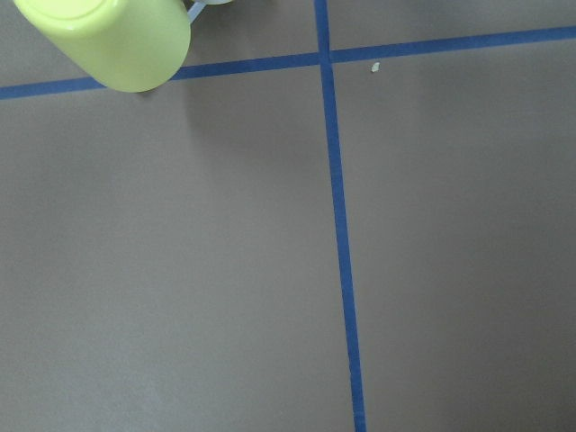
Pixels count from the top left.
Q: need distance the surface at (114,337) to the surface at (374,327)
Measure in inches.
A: 8.8 inches
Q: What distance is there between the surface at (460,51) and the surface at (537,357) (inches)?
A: 10.4 inches
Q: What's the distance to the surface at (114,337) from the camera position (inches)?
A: 14.2 inches
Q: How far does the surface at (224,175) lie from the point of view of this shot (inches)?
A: 13.6 inches
